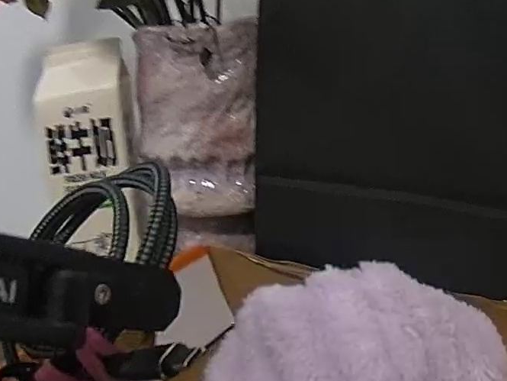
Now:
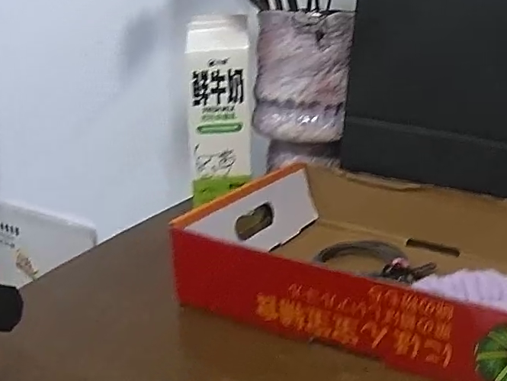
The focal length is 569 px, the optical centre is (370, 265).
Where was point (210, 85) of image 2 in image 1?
[70, 145]
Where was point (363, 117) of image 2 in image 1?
[283, 176]
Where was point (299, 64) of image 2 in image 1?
[183, 103]
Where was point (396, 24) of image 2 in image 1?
[317, 29]
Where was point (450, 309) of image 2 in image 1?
out of view
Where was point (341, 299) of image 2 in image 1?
out of view
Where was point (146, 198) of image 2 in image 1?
hidden
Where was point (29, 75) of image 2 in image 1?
out of view
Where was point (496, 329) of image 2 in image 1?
out of view
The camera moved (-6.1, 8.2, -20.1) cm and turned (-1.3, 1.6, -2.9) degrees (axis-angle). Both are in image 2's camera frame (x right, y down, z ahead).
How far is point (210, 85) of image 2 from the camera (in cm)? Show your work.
In image 1: (70, 145)
Lens distortion: too large to triangulate
Estimated depth ≈ 57.5 cm
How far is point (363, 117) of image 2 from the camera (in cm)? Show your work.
In image 1: (283, 176)
Lens distortion: small
Corrected for the turn = (283, 176) rotated by (1.3, -1.6, 2.9) degrees = (271, 158)
Disparity in x = 271 − 363 = -92 px
Pixels from centre = 271 − 370 = -99 px
Depth = (focal length × move right − pixels from centre × move ahead) / disparity = (569 × (-6.1) − (-99) × (-20.1)) / (-92) = (-3470.9 − 1989.9) / (-92) = -5460.8 / (-92) = 59.4 cm
